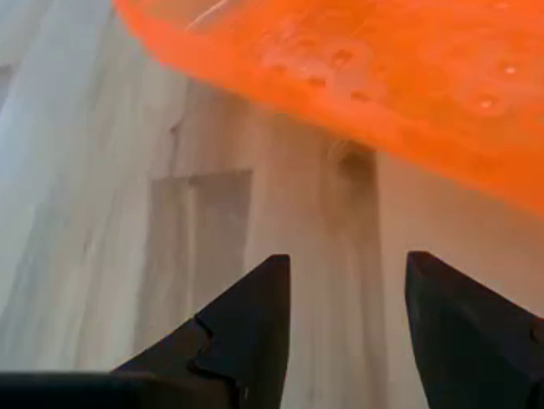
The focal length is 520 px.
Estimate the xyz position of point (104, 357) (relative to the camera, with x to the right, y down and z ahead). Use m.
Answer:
(-0.051, 0.047, 0.163)

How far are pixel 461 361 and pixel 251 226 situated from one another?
0.339 feet

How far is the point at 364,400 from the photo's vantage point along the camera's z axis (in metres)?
0.133

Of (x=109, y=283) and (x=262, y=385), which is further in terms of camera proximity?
(x=109, y=283)

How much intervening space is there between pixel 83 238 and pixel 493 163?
141mm

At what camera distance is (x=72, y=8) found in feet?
0.919

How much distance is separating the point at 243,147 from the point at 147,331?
71 mm

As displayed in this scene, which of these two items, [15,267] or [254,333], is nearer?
[254,333]

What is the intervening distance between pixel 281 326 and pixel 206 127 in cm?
12.5

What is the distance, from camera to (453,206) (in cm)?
15.2

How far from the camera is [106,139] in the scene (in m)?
0.216

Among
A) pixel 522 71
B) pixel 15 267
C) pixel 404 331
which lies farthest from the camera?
pixel 15 267

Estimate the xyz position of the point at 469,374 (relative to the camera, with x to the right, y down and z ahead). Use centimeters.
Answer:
(2.8, 2.4, 7.3)

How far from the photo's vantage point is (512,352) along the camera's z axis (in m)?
0.063

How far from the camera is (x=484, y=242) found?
0.473ft

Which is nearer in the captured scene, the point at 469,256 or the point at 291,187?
the point at 469,256

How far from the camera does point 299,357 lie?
144 millimetres

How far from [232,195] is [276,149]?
0.023 meters

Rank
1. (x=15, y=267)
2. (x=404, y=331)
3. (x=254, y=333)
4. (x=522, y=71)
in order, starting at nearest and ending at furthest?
(x=254, y=333) → (x=404, y=331) → (x=522, y=71) → (x=15, y=267)

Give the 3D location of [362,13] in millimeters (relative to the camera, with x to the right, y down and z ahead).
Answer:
(35, -74, 196)

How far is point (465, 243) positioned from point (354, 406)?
5.5 cm

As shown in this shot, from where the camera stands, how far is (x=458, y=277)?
9.0cm

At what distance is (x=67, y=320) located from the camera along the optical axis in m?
0.175
